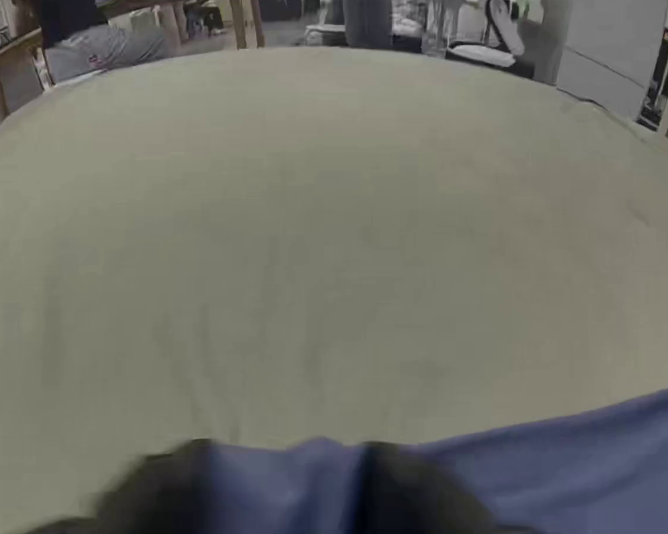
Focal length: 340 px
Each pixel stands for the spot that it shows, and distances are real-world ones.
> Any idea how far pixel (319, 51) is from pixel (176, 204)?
Around 600 mm
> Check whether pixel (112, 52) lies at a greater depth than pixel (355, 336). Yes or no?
Yes
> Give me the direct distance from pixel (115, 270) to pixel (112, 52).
Around 1329 mm
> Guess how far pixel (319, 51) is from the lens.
Around 627 mm
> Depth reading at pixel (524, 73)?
Around 2099 mm
